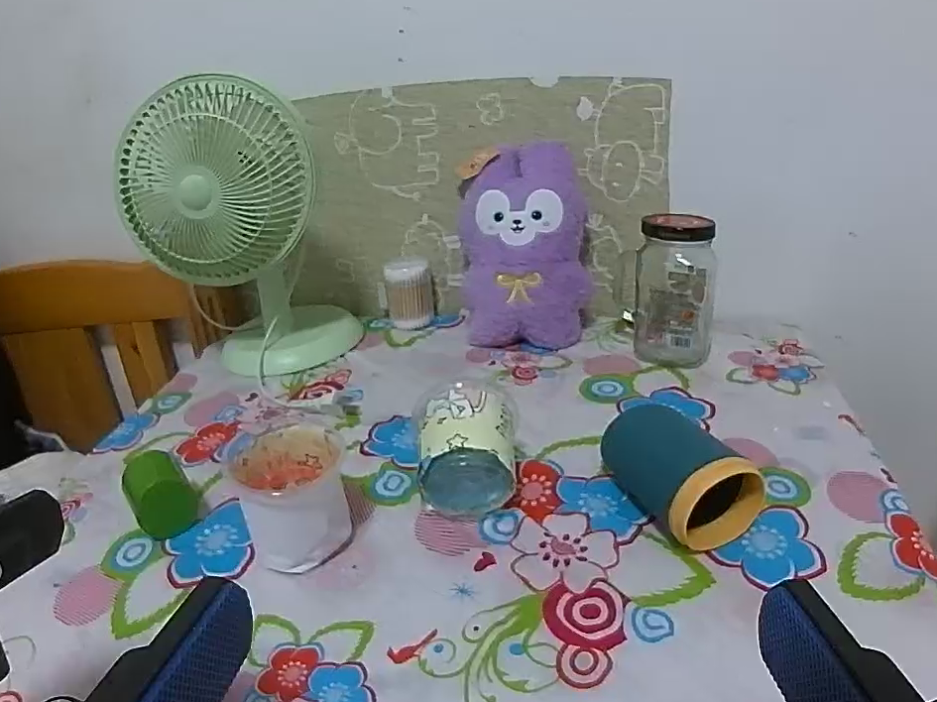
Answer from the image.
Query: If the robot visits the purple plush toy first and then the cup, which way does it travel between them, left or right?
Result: Left
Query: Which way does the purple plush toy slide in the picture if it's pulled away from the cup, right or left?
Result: Right
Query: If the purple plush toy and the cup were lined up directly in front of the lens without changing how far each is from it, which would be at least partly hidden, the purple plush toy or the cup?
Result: The purple plush toy
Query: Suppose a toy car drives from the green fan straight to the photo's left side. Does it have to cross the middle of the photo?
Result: No
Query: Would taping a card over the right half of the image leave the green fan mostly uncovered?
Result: Yes
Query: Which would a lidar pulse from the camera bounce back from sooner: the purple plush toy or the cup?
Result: The cup
